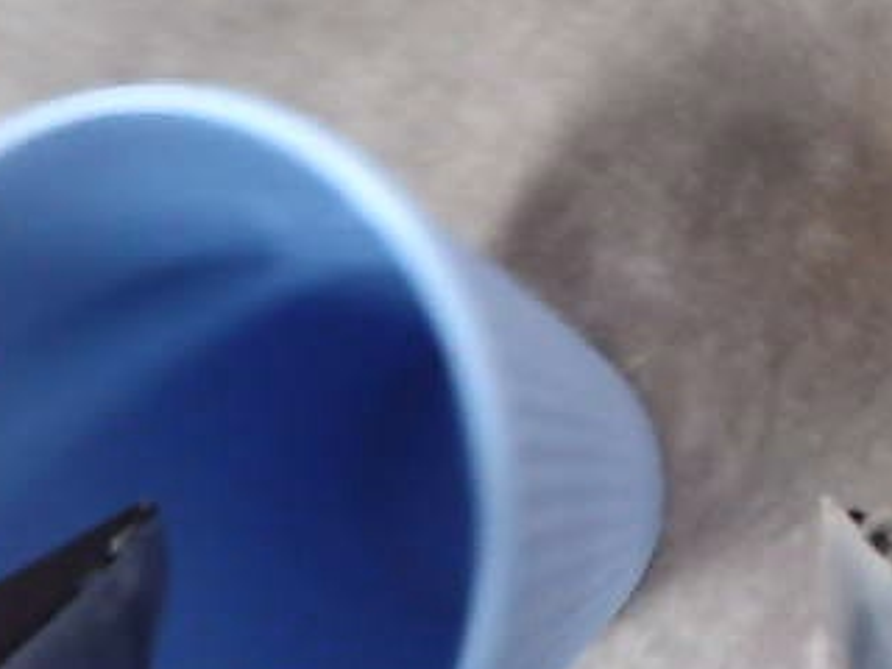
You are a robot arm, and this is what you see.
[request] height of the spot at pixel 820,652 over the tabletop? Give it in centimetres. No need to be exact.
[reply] 0 cm
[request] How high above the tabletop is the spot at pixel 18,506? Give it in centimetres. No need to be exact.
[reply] 8 cm
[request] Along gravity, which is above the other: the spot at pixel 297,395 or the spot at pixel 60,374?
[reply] The spot at pixel 60,374
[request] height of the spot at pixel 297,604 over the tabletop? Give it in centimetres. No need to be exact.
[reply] 4 cm
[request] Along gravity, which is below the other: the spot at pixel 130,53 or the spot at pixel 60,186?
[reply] The spot at pixel 130,53
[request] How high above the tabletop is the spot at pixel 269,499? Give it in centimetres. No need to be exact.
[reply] 3 cm
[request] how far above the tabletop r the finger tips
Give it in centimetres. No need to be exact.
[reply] 9 cm
